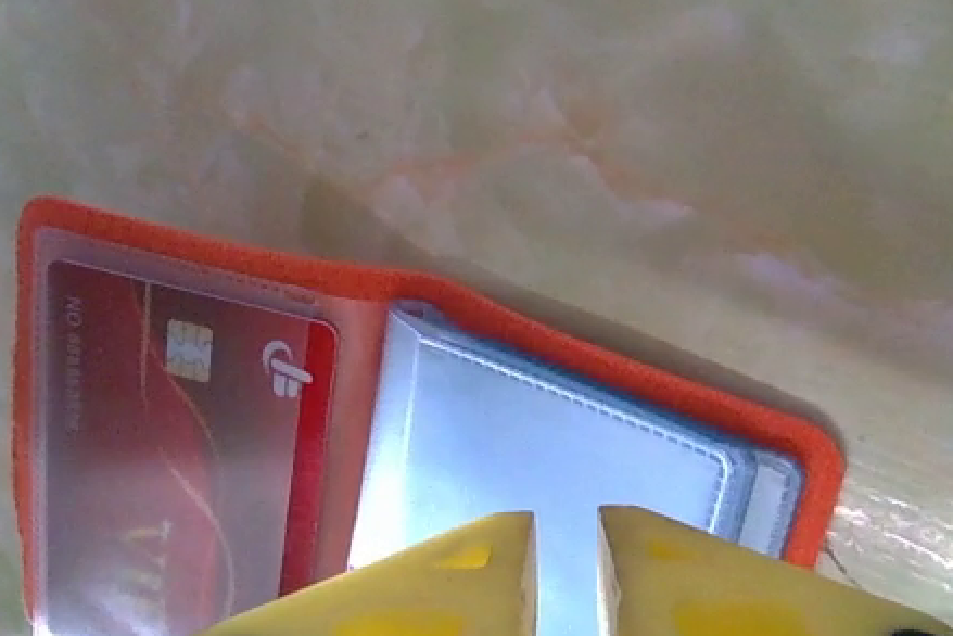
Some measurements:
left or right from the jaws to the red credit card seen at 185,402: Left
gripper approach offset of the red credit card seen at 185,402: 5 cm
